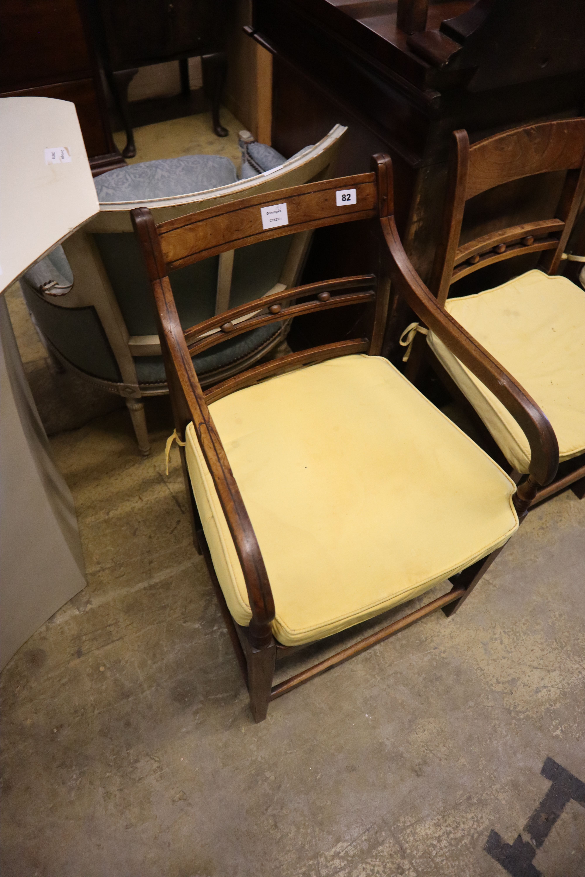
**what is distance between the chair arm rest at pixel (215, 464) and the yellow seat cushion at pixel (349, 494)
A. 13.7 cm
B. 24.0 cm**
B

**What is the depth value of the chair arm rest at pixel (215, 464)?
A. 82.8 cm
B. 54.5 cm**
A

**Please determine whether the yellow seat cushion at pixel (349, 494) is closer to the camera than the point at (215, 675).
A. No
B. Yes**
B

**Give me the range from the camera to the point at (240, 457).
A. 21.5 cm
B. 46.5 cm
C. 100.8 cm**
C

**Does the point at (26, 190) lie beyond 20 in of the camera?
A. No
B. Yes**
B

